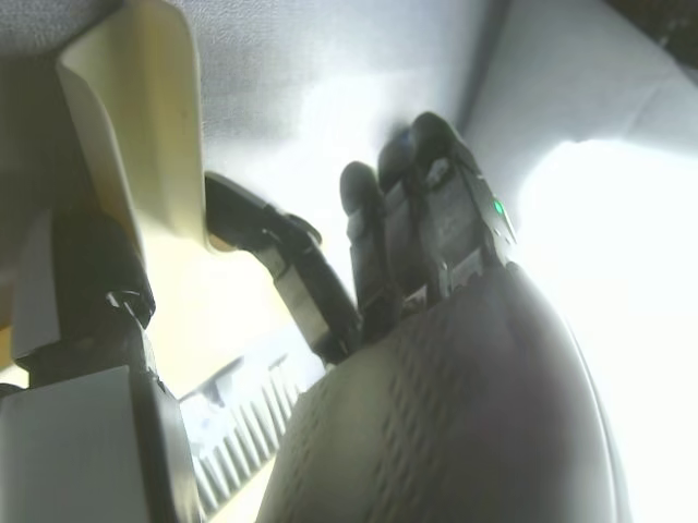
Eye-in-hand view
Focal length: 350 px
Input: How much further from the lens than the spot at (x=292, y=51) is the spot at (x=608, y=202)?
Output: 16.2 centimetres
Input: In terms of depth, which comes first from the camera: the spot at (x=334, y=190) or the spot at (x=545, y=238)?
Output: the spot at (x=334, y=190)
Input: What's the distance to the spot at (x=581, y=251) from the camera position?
Output: 35.2 centimetres
Input: Guess how far the spot at (x=608, y=138) is from the lens.
Output: 27.5 centimetres
Input: what depth is the spot at (x=388, y=95) at
Output: 21.6 centimetres
